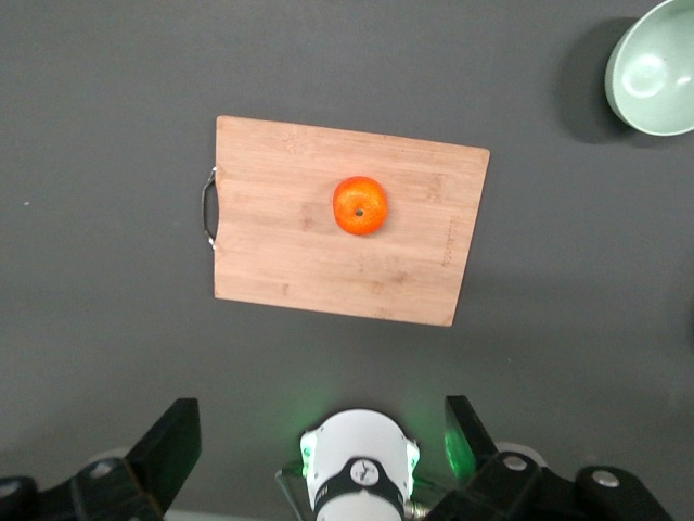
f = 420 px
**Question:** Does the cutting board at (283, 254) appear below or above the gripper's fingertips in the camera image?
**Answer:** above

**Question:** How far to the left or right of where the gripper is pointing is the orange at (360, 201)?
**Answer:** right by 0.021 meters

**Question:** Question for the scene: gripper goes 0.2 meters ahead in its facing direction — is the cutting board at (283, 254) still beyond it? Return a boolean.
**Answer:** true

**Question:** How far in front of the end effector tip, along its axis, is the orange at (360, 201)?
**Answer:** around 0.317 meters

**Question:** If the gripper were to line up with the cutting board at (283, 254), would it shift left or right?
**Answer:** left

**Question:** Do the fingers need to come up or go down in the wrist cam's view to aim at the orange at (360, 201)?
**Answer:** up

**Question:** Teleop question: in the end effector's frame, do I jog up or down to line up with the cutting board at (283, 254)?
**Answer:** up

